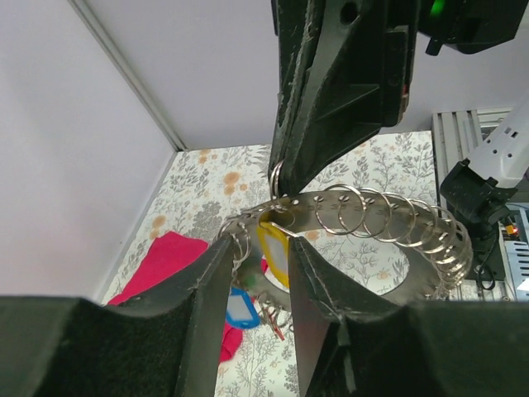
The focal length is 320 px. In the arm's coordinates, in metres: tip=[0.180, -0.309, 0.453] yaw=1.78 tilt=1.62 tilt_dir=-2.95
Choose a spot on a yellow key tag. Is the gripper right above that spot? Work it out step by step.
Yellow key tag: pixel (273, 239)
Where the gripper would land: (264, 253)
Offset right in the image: about 0.006 m
Offset up in the image: about 0.004 m
Image right, in the arm's axes = (cos(yaw), sin(yaw)) = (cos(1.78), sin(1.78)) = (-0.208, 0.978)
Image up, in the arm's axes = (-sin(yaw), cos(yaw)) = (-0.978, -0.208)
Move = offset right * image right + offset up * image up = 0.006 * (-0.208, 0.978) + 0.004 * (-0.978, -0.208) = (-0.005, 0.005) m
Target = tip + move = (0.180, -0.309) + (-0.005, 0.005) = (0.175, -0.304) m
Distance to move = sqrt((-0.005)^2 + 0.005^2) = 0.007 m
Lined up (within 0.02 m)? 0.007 < 0.02, so yes
